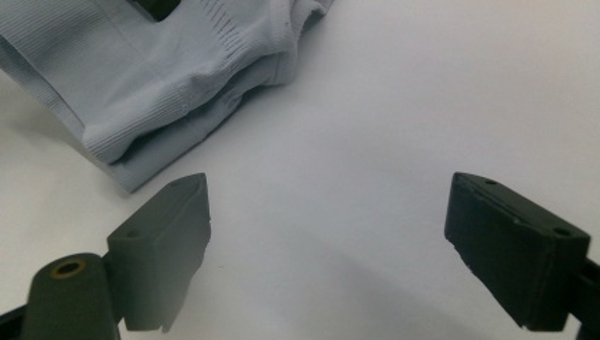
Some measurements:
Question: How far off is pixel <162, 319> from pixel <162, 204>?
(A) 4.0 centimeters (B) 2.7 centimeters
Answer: B

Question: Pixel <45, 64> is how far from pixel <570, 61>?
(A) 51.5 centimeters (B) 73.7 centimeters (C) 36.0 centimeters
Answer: C

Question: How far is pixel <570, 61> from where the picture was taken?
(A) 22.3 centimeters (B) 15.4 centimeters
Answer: A

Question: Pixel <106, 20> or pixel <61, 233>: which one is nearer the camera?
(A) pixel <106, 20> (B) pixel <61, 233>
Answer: B

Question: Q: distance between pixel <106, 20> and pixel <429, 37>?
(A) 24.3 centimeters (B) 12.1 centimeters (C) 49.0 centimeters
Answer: A

